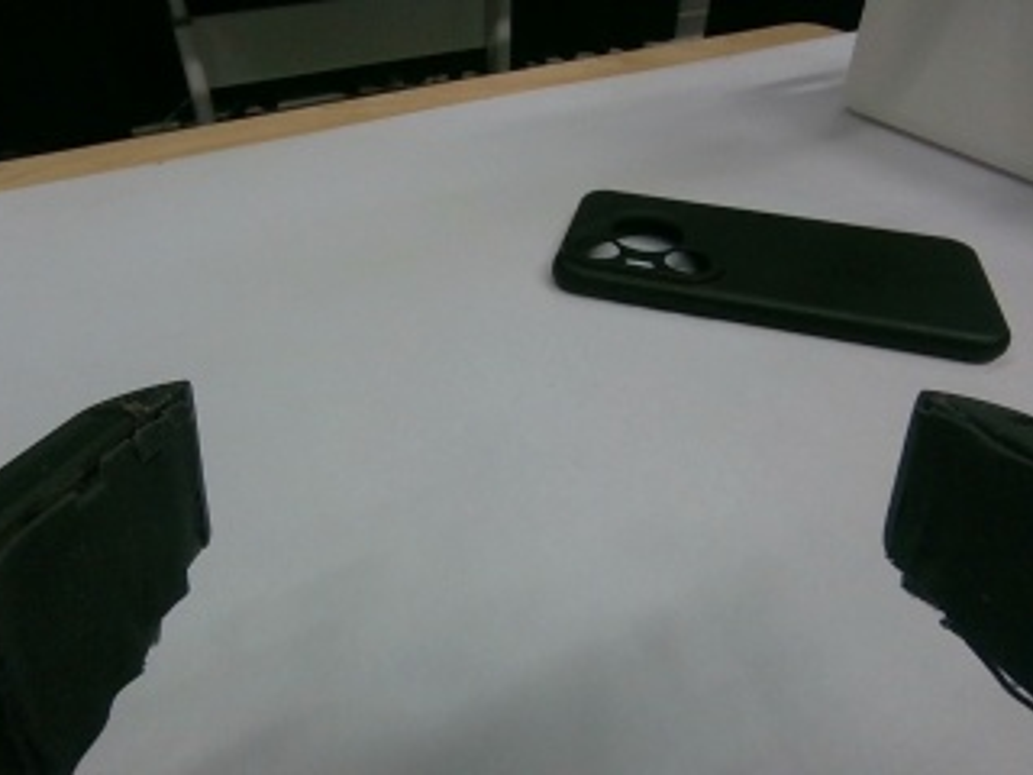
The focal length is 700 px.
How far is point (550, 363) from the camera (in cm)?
24.4
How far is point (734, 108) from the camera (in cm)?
43.1
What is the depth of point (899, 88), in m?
0.388
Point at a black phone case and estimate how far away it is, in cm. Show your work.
Pixel: (873, 285)
Opposite edges: (565, 233), (998, 307)
Span in pixels = √((998 − 565)² + (307 − 233)²) = 439 px
True span ≈ 16.2 cm
Depth = focal length × true span ÷ span in pixels = 700 × 16.2 ÷ 439 = 25.8 cm
